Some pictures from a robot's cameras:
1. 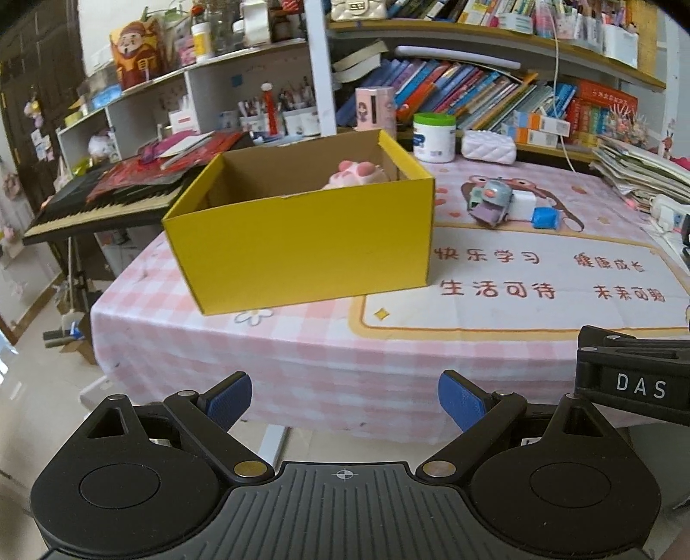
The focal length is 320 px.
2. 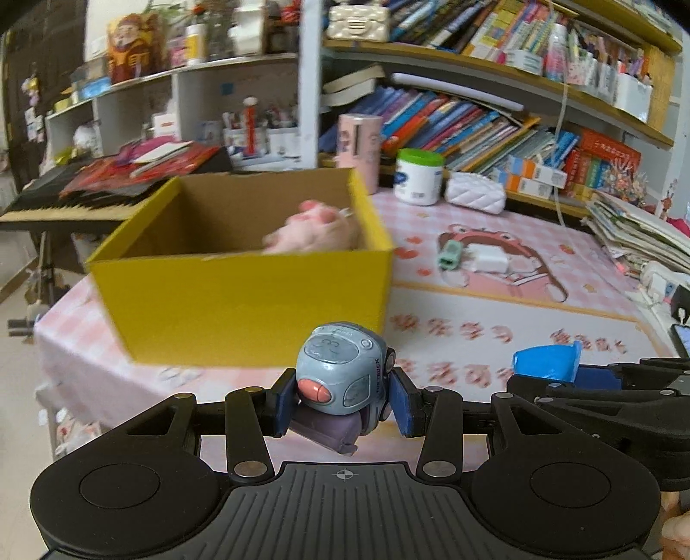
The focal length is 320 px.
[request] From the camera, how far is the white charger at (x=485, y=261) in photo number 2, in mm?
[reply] 419
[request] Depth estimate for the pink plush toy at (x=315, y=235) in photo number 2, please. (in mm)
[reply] 355
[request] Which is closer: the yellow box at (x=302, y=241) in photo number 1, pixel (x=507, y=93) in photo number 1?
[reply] yellow box at (x=302, y=241) in photo number 1
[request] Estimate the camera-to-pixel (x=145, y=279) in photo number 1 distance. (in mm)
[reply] 391
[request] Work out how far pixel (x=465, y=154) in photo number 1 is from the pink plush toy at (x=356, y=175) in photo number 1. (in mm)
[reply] 383
